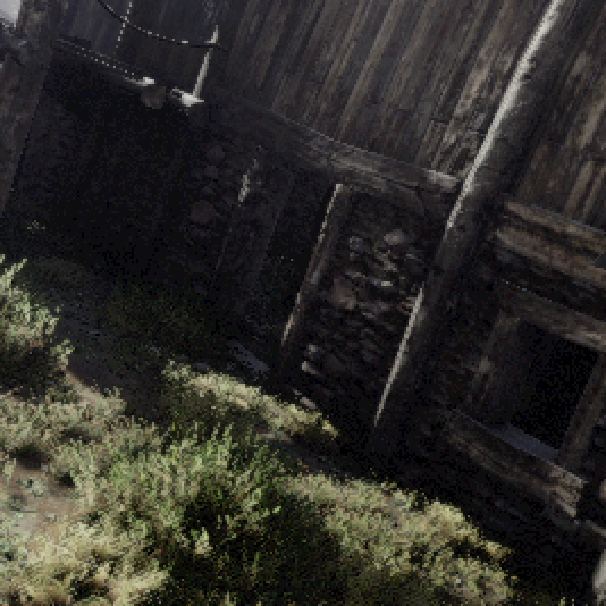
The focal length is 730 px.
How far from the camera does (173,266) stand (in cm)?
971

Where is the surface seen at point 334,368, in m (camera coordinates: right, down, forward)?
(0.34, 0.68, 7.17)

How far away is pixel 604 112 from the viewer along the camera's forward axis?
5.65 m

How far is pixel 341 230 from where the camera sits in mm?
7571

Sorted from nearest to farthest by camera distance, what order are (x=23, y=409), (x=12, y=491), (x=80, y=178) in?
(x=12, y=491) → (x=23, y=409) → (x=80, y=178)

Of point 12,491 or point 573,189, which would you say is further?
point 573,189

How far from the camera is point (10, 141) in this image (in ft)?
28.7

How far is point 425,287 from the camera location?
642 centimetres

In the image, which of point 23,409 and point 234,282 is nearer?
point 23,409

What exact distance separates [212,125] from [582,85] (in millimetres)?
5132

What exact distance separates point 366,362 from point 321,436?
89cm

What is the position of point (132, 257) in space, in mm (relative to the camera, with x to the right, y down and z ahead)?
(-2265, -547, 10507)

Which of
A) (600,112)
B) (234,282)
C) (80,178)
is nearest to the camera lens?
(600,112)

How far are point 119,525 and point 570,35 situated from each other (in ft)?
16.6

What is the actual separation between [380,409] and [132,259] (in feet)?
17.0

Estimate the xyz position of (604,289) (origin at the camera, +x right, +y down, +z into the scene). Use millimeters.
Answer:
(2305, -93, 5332)

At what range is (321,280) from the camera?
25.0ft

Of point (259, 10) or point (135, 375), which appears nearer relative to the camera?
point (135, 375)

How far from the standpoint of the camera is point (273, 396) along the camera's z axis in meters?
7.66

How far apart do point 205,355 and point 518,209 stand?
12.5 ft

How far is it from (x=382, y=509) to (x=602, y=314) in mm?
2342

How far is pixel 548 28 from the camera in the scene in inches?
240

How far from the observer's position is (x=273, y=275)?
14.3 m
